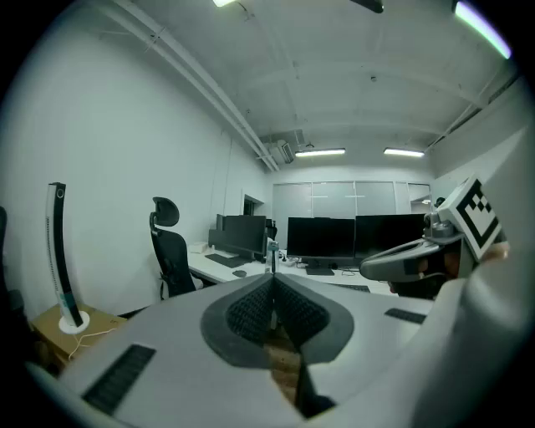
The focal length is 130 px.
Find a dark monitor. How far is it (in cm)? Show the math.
Position in the image: (314, 238)
Edges: (320, 258), (321, 218)
Apparent size = √((321 − 320)² + (258 − 218)²) = 40 px
Real size ≈ 31.8 cm
Depth = focal length × real size / apparent size = 130 × 31.8 / 40 = 103.3 cm
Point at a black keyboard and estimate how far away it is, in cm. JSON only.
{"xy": [231, 262], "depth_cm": 105.4}
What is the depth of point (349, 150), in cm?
318.2
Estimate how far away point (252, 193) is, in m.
3.30
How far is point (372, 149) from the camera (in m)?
2.90
